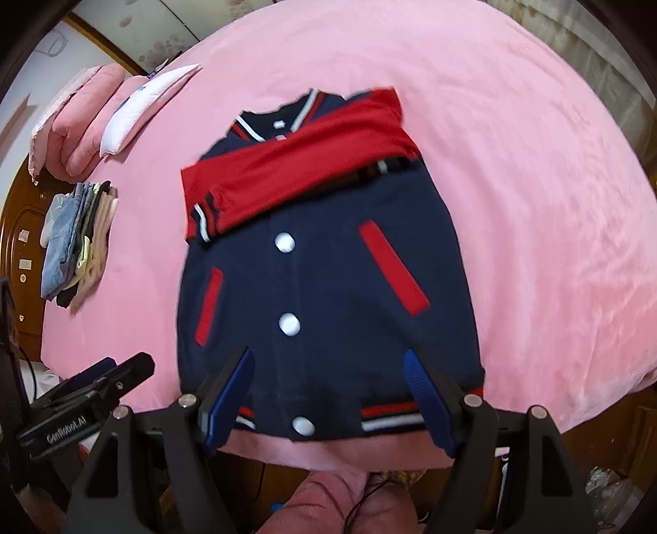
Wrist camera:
What's the depth to the jacket @ (325, 263) in m?
0.22
What's the distance from my viewpoint to the collar @ (283, 118) in m?
0.30
How far is the pink bed cover @ (533, 197) from me, looking through this camera in m?
0.17
At what distance from the camera does the spot at (260, 210) appear in m?
0.25
Can you tell how far the spot at (231, 294) is from the camera in m?
0.25
Which has the larger distance to the camera, the spot at (222, 350) or the spot at (478, 208)?
spot at (222, 350)
Relative to the camera, is the spot at (504, 367) farther off than the white snaps @ (286, 241)?
no
